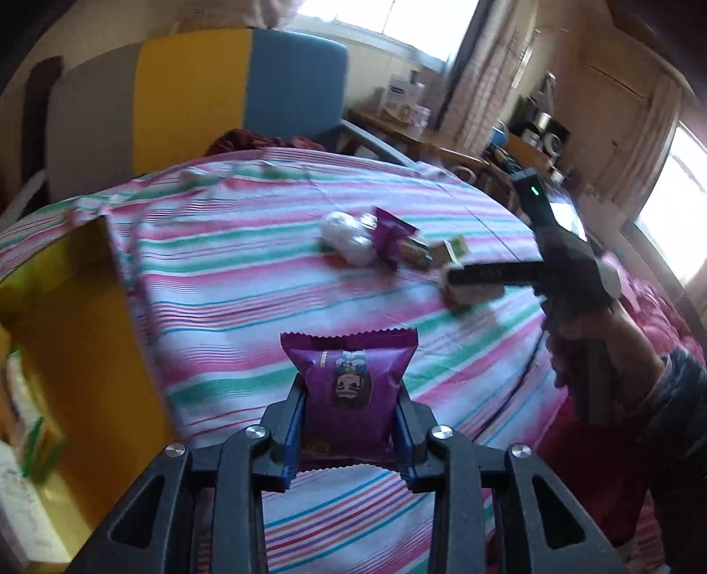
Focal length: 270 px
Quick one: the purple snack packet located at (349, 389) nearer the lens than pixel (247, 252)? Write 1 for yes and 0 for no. 1
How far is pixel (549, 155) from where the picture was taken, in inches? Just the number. 60.7
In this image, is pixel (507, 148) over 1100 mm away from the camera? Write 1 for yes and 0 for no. 1
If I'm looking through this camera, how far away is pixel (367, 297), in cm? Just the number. 27.6
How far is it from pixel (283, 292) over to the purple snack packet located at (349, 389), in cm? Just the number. 17.3
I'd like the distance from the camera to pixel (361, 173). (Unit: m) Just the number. 0.497
